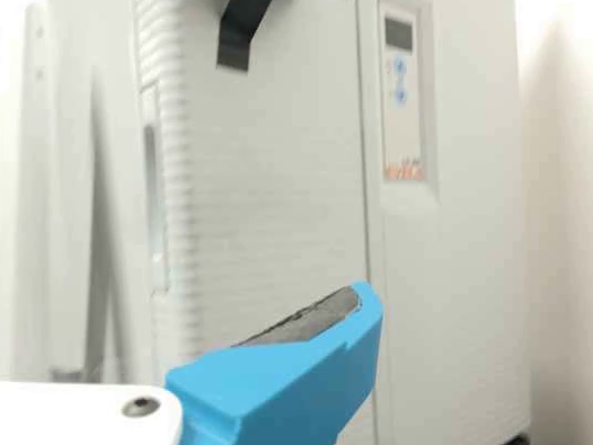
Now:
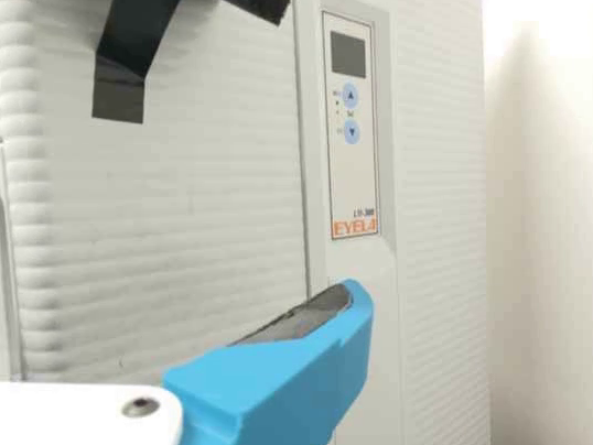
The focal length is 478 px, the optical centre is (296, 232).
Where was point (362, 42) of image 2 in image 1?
[409, 24]
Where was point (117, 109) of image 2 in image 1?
[232, 63]
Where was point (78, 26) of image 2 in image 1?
[211, 2]
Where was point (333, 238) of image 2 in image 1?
[386, 180]
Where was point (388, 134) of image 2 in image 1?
[432, 100]
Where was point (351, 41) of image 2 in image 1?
[400, 23]
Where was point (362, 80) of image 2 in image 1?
[409, 54]
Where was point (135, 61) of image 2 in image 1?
[245, 27]
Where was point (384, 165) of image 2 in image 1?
[428, 125]
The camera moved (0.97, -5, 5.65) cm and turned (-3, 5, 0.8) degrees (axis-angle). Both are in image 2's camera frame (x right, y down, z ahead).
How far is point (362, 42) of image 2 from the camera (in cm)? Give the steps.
Match in image 1: (409, 24)
Lens distortion: small
Corrected for the turn = (409, 24) rotated by (3, -5, -0.8) degrees = (365, -4)
Disparity in y = -4 - 42 = -46 px
Pixels from centre = -4 - 232 = -236 px
Depth = (focal length * move down - pixels from centre * move ahead) / disparity = (478 * (-5) - (-236) * 5.65) / (-46) = (-2390 - (-1333.4)) / (-46) = -1056.6 / (-46) = 23.0 cm
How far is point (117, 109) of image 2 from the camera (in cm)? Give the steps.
Match in image 1: (232, 63)
Lens distortion: small
Corrected for the turn = (232, 63) rotated by (3, -5, -0.8) degrees = (185, 33)
Disparity in y = 33 - 109 = -76 px
Pixels from centre = 33 - 232 = -199 px
Depth = (focal length * move down - pixels from centre * move ahead) / disparity = (478 * (-5) - (-199) * 5.65) / (-76) = (-2390 - (-1124.35)) / (-76) = -1265.65 / (-76) = 16.7 cm
